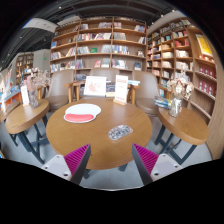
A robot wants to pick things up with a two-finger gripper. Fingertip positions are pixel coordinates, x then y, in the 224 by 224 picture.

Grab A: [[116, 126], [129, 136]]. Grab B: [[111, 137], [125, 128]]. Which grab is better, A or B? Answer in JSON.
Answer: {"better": "A", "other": "too_narrow"}

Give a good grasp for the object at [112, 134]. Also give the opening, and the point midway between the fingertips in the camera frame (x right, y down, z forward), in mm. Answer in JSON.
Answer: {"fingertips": [[112, 127], [126, 137]], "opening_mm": 87, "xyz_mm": [31, 92, 376]}

